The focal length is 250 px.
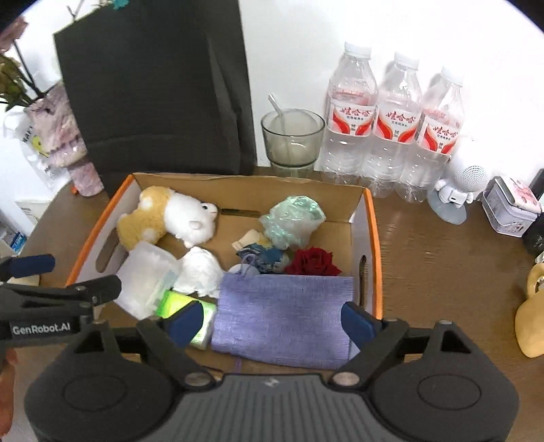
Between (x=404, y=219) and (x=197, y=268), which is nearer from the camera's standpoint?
(x=197, y=268)

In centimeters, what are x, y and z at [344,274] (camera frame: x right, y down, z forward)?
(8.6, 3.6, 29.8)

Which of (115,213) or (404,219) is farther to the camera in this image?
(404,219)

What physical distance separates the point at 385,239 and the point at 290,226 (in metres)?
0.146

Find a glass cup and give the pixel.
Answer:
[292, 139]

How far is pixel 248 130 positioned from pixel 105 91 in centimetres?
21.2

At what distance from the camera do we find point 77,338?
0.208ft

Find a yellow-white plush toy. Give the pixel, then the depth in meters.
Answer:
[170, 218], 0.305 meters

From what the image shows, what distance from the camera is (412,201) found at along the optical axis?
14.57 inches

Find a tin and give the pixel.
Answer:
(510, 207)

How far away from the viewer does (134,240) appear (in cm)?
29.0

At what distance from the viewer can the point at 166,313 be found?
255mm

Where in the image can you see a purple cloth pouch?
(286, 316)

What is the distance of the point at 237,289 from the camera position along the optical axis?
26.5 cm

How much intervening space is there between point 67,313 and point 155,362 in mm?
71

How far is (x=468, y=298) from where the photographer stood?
0.269m

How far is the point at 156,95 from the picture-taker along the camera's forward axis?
23.2 cm

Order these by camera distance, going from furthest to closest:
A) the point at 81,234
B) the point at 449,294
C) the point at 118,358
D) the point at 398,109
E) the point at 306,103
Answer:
the point at 81,234 → the point at 306,103 → the point at 449,294 → the point at 398,109 → the point at 118,358

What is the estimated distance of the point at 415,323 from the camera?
260 mm

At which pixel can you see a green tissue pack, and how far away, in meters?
(174,301), 0.263 meters

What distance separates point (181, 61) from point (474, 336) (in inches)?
18.66

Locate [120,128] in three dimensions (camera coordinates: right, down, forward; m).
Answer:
(-0.210, -0.161, 0.274)
